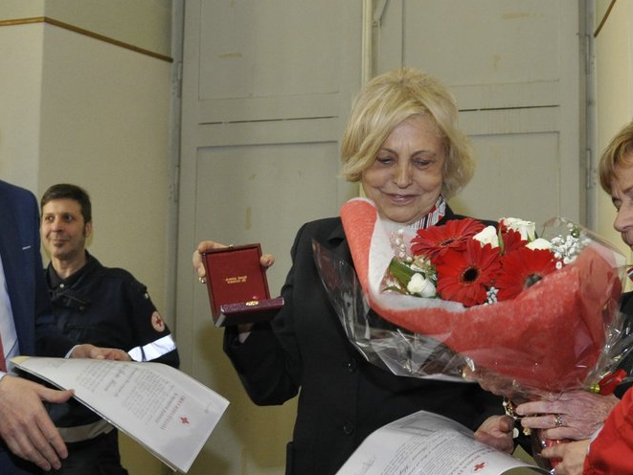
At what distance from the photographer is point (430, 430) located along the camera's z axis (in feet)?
6.62

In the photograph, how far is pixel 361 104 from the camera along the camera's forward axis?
2583 millimetres

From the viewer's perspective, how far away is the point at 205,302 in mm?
5705

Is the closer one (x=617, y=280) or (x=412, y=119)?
(x=617, y=280)

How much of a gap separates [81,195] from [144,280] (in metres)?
1.00

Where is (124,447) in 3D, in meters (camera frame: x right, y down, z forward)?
(-0.84, 0.92, 5.47)

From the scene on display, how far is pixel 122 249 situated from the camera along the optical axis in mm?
5581

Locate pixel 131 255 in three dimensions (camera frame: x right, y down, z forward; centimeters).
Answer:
(-82, 8, 563)

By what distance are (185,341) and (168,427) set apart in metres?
3.72

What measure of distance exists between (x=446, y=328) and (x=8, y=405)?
2.57ft

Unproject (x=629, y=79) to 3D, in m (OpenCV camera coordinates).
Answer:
(1.07, -0.54, 4.25)

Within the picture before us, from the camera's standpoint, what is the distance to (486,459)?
6.14ft

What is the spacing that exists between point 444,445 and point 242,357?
74 cm

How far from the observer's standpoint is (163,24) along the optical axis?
5.93 m

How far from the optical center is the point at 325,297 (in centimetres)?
251

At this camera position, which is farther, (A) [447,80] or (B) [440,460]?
(A) [447,80]

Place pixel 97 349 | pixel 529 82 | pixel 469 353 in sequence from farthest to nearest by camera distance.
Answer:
pixel 529 82 → pixel 97 349 → pixel 469 353

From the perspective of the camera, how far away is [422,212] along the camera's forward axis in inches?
99.0

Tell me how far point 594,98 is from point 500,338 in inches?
143

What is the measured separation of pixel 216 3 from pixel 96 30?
672 millimetres

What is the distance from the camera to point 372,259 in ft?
7.07

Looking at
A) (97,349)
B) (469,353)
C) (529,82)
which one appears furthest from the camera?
(529,82)
